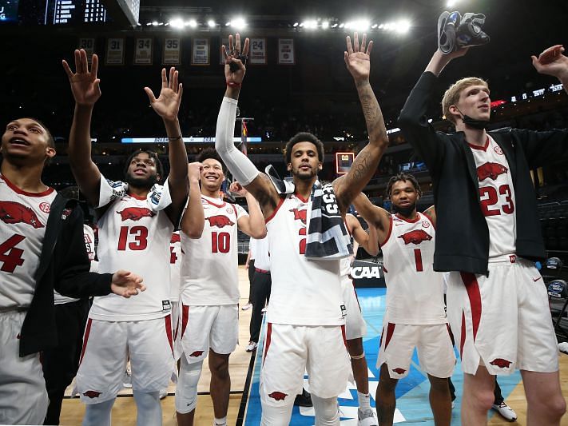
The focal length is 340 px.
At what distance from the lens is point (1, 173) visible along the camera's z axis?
2108mm

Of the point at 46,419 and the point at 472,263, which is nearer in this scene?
the point at 472,263

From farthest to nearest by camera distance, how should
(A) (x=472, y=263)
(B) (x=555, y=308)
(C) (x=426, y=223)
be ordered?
(B) (x=555, y=308) > (C) (x=426, y=223) > (A) (x=472, y=263)

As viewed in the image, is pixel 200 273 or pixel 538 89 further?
pixel 538 89

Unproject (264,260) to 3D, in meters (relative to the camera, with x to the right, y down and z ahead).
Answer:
(-0.31, 0.76, 5.56)

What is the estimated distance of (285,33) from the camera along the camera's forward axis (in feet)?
56.2

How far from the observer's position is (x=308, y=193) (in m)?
2.59

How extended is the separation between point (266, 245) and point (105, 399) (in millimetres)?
3273

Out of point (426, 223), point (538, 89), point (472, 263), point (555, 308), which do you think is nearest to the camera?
point (472, 263)

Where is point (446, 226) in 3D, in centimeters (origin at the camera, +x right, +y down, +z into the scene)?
(96, 8, 200)

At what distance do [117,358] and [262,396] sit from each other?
41.7 inches

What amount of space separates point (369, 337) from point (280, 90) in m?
24.1

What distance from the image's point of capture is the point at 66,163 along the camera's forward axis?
85.4 ft

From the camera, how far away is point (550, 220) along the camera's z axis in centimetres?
1339

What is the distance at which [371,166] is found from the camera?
7.66ft

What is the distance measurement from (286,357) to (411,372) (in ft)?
10.1

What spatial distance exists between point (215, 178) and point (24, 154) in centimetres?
178

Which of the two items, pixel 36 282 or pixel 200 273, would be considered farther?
pixel 200 273

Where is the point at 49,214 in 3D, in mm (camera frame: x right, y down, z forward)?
(-1374, 10, 2058)

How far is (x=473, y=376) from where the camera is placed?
1.87m

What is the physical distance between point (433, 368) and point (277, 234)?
1.67 metres

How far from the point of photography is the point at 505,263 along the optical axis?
1.88 meters

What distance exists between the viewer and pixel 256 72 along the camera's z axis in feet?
83.9
